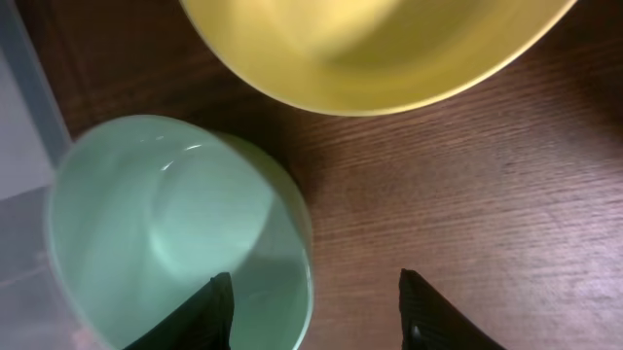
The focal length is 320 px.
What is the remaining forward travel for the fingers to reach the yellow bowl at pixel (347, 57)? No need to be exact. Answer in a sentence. The axial distance from the jaws to the yellow bowl at pixel (347, 57) is 3 inches.
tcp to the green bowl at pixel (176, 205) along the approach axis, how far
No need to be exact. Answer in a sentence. Measured along the approach axis, the fingertips are short of the green bowl at pixel (176, 205) by 3 inches.
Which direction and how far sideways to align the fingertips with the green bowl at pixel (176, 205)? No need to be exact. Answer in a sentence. Centering the tool tip on the green bowl at pixel (176, 205) calls for a sideways translation of 3 inches left.
